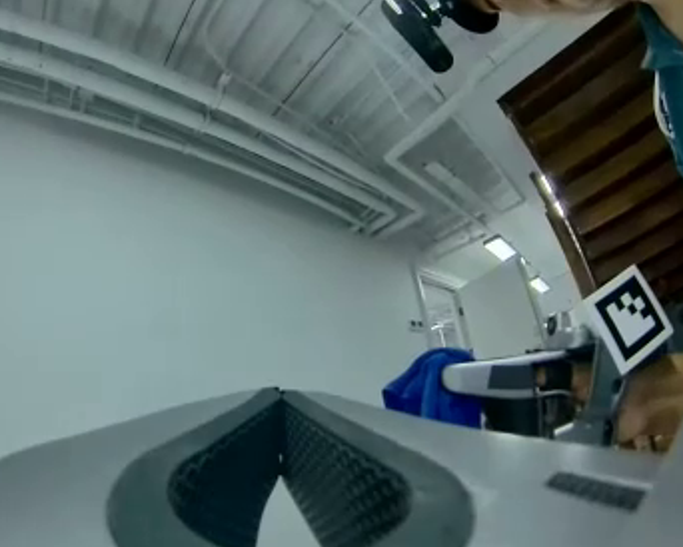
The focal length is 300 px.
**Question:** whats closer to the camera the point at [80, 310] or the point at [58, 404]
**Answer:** the point at [58, 404]

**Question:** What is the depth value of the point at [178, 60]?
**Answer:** roughly 1.22 meters

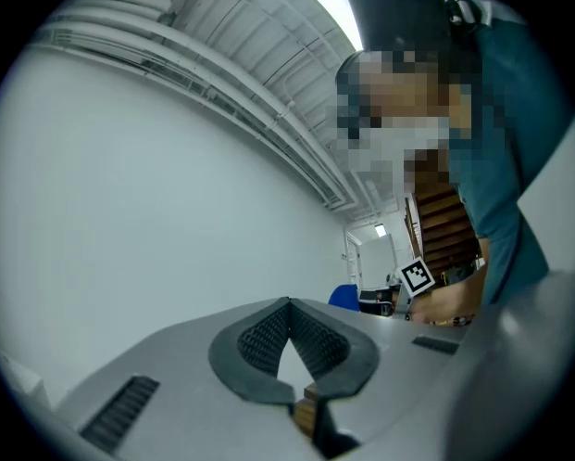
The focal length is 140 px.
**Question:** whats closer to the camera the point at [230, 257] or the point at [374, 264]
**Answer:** the point at [230, 257]

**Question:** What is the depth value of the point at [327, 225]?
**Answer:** roughly 2.15 meters

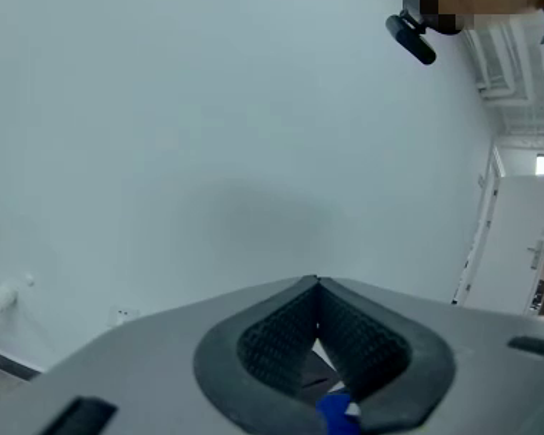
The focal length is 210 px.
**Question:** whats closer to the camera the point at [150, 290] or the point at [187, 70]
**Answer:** the point at [187, 70]

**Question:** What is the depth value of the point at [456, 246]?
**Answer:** roughly 1.54 meters

